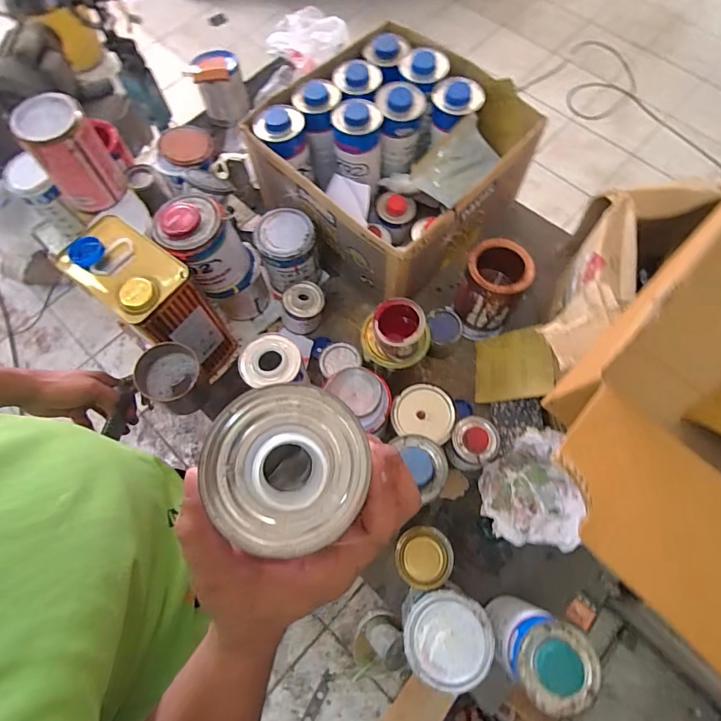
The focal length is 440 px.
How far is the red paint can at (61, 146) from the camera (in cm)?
69.6
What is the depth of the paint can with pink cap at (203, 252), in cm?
67.0
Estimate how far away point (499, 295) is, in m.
0.71
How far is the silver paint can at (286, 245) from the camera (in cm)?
78.9
